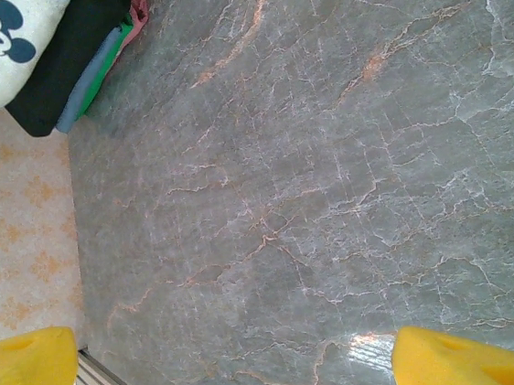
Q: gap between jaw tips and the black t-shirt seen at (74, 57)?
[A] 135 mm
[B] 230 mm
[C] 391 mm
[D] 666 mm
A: [C] 391 mm
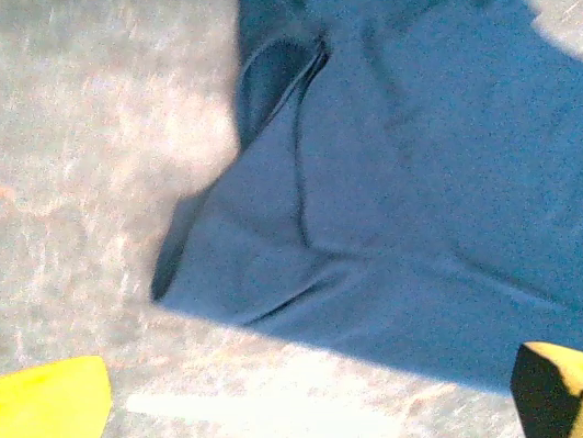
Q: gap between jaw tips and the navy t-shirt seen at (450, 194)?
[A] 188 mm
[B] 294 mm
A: [B] 294 mm
